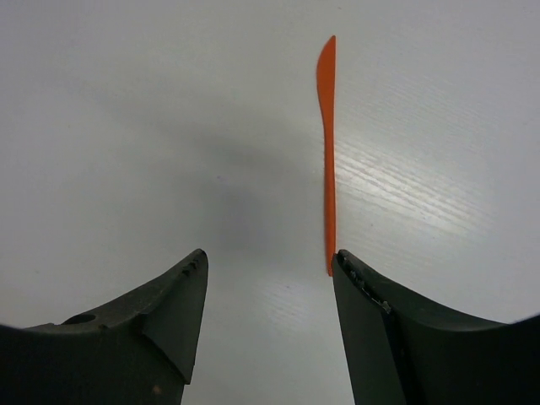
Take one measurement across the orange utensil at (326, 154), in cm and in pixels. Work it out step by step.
Real size ≈ 17.0 cm
Opposite edges: (326, 44), (326, 259)
Size in pixels = 259 - 44 = 215 px
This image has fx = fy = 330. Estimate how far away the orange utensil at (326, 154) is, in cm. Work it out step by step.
Depth = focal length × real size / size in pixels = 330 × 17.0 / 215 = 26.1 cm
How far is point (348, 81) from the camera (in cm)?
25.6
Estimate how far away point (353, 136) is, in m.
0.261
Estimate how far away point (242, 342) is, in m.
0.295
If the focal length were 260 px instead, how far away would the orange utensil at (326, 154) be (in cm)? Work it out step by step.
Depth = focal length × real size / size in pixels = 260 × 17.0 / 215 = 20.6 cm
